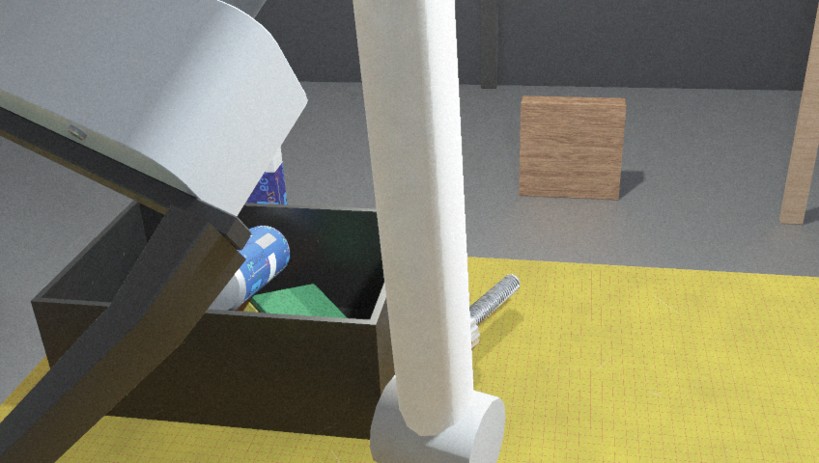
How much farther the surface at (25, 213) is than the surface at (250, 326) from the camera: 2.48 m.
Looking at the surface at (55, 33) and the surface at (14, 149), the one further back is the surface at (14, 149).
Along the camera's viewing axis, the surface at (301, 290) is 0.86 m out.
Of the two, the surface at (251, 177) and the surface at (366, 408), the farther is the surface at (366, 408).
The estimated distance from the surface at (301, 290) to the surface at (366, 408) is 0.17 m.
The straight-line distance between the surface at (25, 213) and the surface at (55, 33) is 3.24 m.
